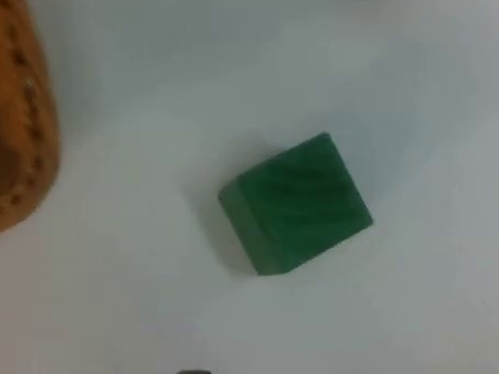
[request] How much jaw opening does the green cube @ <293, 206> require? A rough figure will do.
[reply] 6 centimetres
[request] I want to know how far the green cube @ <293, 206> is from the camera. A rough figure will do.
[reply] 30 centimetres
